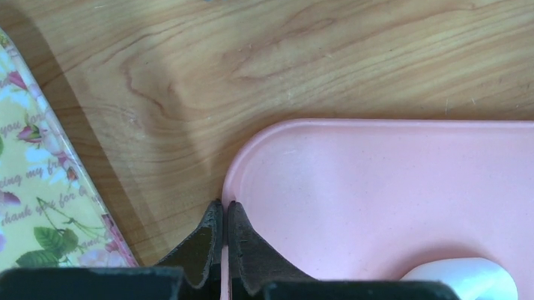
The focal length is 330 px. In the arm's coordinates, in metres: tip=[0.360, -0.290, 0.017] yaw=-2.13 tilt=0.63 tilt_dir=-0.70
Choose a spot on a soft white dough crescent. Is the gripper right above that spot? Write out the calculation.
Soft white dough crescent: pixel (478, 278)
Where the gripper would land: (225, 207)
Error right in the picture: about 0.132 m
Error up in the picture: about -0.040 m
Picture right, in the arm's axes = (cos(yaw), sin(yaw)) = (cos(-2.13), sin(-2.13)) = (-0.531, -0.848)
Picture up, in the arm's axes = (-sin(yaw), cos(yaw)) = (0.848, -0.531)
Move = error right * picture right + error up * picture up = 0.132 * (-0.531, -0.848) + (-0.040) * (0.848, -0.531) = (-0.104, -0.091) m
New position = tip + move = (0.360, -0.290) + (-0.104, -0.091) = (0.256, -0.381) m
Distance to move = sqrt((-0.104)^2 + (-0.091)^2) = 0.138 m
Lined up (within 0.02 m)? 0.138 >= 0.02, so no
